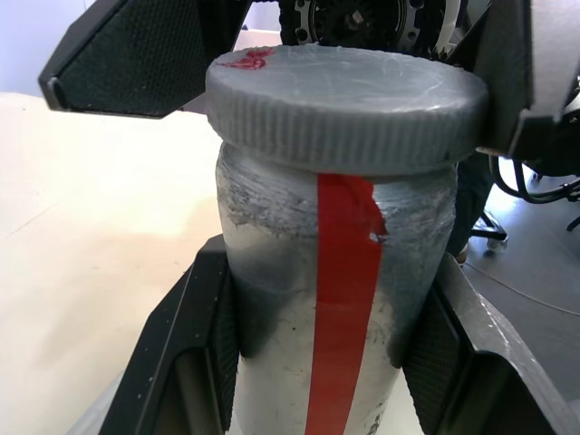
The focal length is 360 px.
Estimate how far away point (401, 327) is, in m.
0.068
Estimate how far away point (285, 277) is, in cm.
6.1
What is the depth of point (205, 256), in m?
0.075
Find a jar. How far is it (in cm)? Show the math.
Position in the image: (330, 317)
Opposite edges: (224, 240), (447, 240)
Apparent size = 447 - 224 = 223 px
Physical size ≈ 4.0 cm
Depth = focal length · physical size / apparent size = 360 · 4.0 / 223 = 6.5 cm
